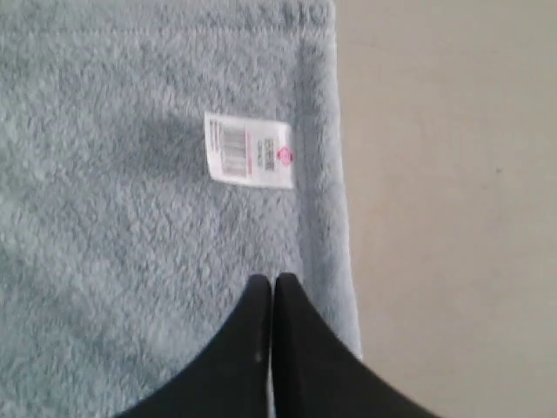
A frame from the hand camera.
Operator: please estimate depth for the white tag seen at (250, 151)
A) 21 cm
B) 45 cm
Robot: A
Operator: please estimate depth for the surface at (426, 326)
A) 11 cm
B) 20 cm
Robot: B
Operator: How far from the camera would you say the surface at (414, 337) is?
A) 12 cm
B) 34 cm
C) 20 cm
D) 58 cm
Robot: C
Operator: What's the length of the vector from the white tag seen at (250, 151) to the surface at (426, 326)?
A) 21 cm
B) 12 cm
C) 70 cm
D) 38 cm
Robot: B
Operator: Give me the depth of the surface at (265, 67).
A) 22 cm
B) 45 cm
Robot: A
